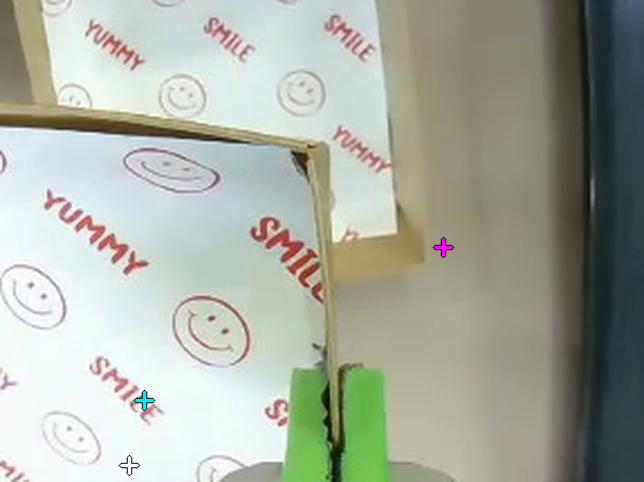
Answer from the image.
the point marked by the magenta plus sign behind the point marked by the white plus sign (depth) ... 0.16 metres
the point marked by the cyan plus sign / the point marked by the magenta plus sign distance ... 0.19 metres
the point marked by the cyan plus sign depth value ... 0.16 metres
